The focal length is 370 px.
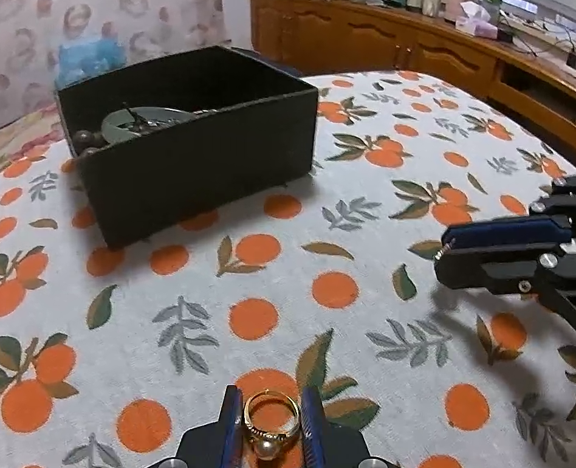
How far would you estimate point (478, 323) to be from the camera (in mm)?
156

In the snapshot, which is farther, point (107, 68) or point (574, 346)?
point (107, 68)

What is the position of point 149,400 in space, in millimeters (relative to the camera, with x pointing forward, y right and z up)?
(122, -52, -60)

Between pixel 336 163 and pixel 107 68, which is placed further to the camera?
pixel 107 68

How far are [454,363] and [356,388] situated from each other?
46mm

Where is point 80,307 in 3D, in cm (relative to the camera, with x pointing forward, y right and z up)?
(15.1, -9.5, -3.0)

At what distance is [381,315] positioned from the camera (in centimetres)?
15.6

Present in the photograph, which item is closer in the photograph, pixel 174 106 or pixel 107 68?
pixel 174 106

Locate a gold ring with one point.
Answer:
(270, 421)

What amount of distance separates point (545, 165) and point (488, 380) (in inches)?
10.22

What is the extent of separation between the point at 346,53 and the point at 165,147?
1.673 metres

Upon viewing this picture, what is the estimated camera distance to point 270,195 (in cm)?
21.3

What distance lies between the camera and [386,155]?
0.842ft

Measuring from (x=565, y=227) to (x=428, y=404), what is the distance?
0.097m

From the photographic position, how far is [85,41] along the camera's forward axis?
61.75 inches

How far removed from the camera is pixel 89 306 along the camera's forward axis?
0.495 feet

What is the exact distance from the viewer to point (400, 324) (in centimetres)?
15.3

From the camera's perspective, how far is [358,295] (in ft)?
0.537
